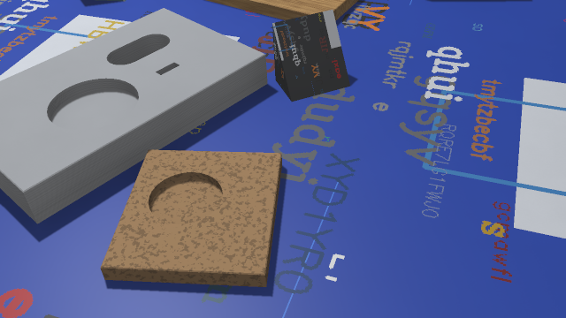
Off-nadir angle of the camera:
49 deg
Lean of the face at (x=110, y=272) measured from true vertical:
1 deg
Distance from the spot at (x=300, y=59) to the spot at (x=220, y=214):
13.5cm
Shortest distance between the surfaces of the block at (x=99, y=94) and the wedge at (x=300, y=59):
0.7cm
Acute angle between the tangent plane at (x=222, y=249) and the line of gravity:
90 deg
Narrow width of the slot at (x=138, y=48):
2.4cm
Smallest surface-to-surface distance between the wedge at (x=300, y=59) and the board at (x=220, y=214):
6.3cm
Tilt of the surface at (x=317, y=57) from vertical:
34 deg
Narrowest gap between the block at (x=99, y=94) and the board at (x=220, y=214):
0.5cm
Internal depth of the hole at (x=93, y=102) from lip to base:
0.8cm
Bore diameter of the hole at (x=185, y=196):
3.9cm
